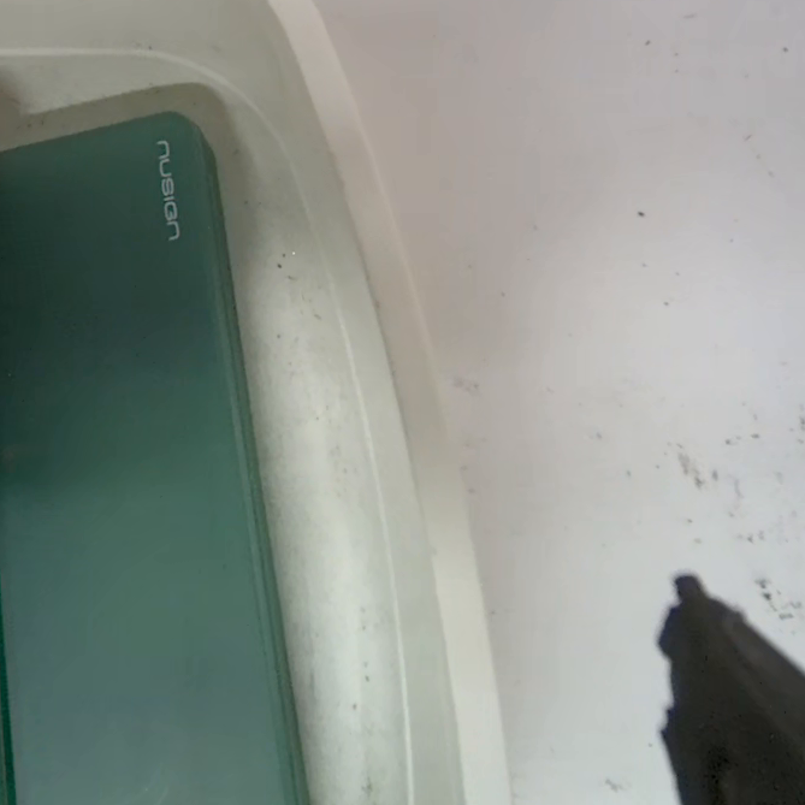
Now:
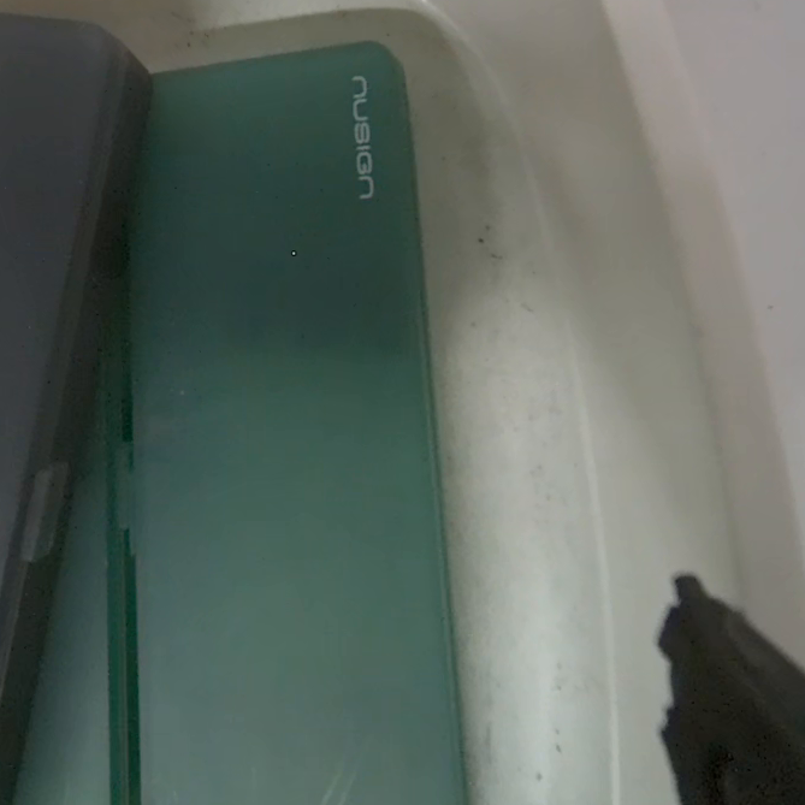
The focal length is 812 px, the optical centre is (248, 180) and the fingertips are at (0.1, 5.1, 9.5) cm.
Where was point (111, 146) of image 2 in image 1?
out of view
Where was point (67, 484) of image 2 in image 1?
out of view
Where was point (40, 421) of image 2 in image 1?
out of view
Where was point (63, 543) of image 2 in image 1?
out of view
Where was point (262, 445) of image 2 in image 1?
[102, 458]
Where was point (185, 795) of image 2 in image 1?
[53, 767]
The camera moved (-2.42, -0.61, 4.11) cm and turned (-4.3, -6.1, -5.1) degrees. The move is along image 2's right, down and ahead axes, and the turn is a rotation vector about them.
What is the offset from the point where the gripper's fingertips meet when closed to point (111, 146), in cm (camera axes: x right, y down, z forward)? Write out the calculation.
In image 1: out of view, so can't triangulate
Depth ≈ 18.5 cm
Right of the camera = (x − centre x) × depth ÷ focal length = (111 − 248) × 18.5 ÷ 812 = -3.1 cm
Down from the camera = (y − centre y) × depth ÷ focal length = (146 − 180) × 18.5 ÷ 812 = -0.8 cm
Offset = (right, down, depth) − fingertips = (-3.1, -0.8, 18.5) − (0.1, 5.1, 9.5) = (-3.2, -5.9, 9.0) cm
Would closing now pinch that exact spot? no
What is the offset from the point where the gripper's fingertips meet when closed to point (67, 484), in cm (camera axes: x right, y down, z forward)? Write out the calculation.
In image 1: out of view, so can't triangulate
Depth ≈ 18.6 cm
Right of the camera ≈ -4.2 cm
Down from the camera ≈ 6.5 cm
Offset = (right, down, depth) − fingertips = (-4.2, 6.5, 18.6) − (0.1, 5.1, 9.5) = (-4.3, 1.4, 9.1) cm
Would closing now pinch that exact spot? no
